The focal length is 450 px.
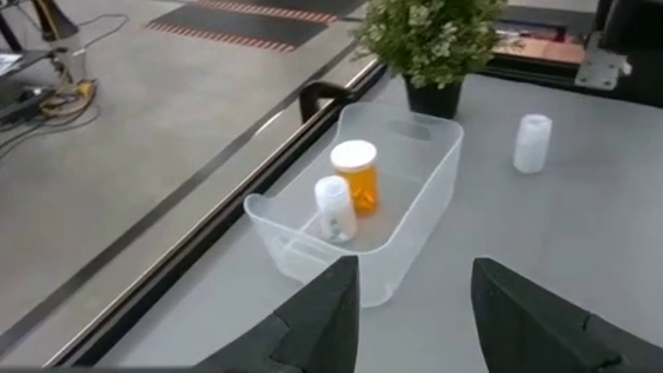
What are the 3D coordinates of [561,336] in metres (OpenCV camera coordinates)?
(0.035, 0.023, 0.063)

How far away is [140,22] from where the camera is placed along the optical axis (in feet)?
11.561

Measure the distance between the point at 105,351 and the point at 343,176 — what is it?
254mm

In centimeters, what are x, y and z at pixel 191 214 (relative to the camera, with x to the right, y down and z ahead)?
(-53.5, 11.1, 179.0)

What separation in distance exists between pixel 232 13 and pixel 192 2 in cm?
51.9

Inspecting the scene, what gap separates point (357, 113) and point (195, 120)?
196.8cm

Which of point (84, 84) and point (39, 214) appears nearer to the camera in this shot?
point (39, 214)

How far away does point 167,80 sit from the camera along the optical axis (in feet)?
8.947

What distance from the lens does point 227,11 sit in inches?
137.17

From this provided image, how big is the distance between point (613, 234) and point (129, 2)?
4.327 metres

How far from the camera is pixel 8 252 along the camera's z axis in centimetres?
178.9

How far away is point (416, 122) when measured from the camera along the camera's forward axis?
18.36 inches

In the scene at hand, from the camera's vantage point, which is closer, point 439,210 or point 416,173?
point 439,210

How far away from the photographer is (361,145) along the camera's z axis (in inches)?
17.66

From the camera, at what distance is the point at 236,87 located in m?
2.537

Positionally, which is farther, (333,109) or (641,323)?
(333,109)

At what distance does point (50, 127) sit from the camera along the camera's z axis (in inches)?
97.80

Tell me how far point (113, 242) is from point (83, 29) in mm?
2517

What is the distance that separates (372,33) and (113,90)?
8.553 feet

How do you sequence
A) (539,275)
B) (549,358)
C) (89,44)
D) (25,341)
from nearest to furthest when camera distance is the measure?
(549,358), (539,275), (25,341), (89,44)

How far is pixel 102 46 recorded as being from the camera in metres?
3.276

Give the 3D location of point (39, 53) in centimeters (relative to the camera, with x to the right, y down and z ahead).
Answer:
(-176.7, -81.0, 291.7)

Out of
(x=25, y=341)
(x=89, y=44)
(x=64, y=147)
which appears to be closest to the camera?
(x=25, y=341)
